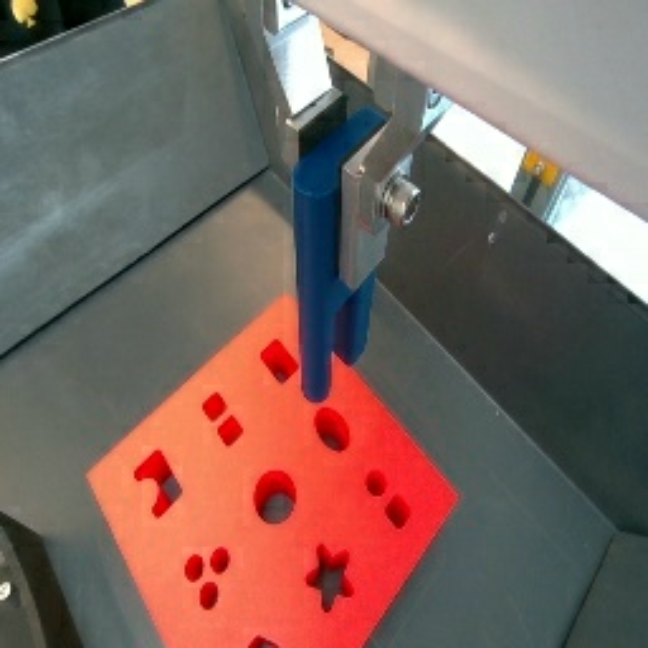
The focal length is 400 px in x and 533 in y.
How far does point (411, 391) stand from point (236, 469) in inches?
7.98

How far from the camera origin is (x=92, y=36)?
461mm

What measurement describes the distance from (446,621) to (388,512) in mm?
88

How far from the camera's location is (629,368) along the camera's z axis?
0.33 m

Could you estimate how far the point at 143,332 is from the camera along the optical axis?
1.514 ft

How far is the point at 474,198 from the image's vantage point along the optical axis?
387mm

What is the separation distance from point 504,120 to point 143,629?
0.39 metres

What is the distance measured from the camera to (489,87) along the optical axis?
67mm

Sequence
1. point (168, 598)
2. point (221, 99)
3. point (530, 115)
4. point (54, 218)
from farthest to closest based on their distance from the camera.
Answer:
point (221, 99) → point (54, 218) → point (168, 598) → point (530, 115)

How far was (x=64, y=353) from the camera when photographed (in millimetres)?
446

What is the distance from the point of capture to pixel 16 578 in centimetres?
29.5

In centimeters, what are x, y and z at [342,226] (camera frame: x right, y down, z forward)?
(0.9, -2.4, 12.9)

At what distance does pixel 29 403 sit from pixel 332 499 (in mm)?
335

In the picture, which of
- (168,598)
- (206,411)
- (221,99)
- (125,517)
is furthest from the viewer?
(221,99)

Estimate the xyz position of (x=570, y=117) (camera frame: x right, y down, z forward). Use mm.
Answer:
(40, -24, 61)

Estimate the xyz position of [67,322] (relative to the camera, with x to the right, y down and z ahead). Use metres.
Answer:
(-0.296, -0.001, 0.464)

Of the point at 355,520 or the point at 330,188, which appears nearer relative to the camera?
the point at 330,188

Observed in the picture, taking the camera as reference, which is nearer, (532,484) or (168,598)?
(168,598)

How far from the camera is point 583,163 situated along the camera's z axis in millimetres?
63

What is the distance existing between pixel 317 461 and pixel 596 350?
257 millimetres

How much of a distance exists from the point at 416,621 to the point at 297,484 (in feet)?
0.45

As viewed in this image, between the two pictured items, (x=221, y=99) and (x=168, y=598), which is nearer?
(x=168, y=598)

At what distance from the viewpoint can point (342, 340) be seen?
196 millimetres
